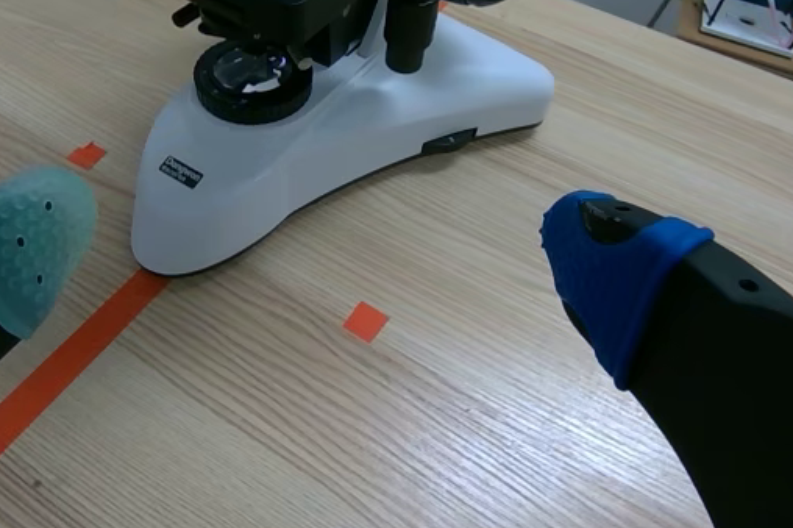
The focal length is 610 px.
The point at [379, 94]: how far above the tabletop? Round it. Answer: 6 cm
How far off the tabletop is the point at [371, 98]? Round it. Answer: 6 cm
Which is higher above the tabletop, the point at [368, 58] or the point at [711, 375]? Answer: The point at [711, 375]
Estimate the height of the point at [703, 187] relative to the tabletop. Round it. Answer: 0 cm
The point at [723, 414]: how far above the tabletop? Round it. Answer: 23 cm
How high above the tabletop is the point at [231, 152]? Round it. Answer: 7 cm
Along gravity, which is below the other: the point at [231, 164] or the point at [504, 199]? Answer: The point at [504, 199]
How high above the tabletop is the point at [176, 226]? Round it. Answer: 4 cm
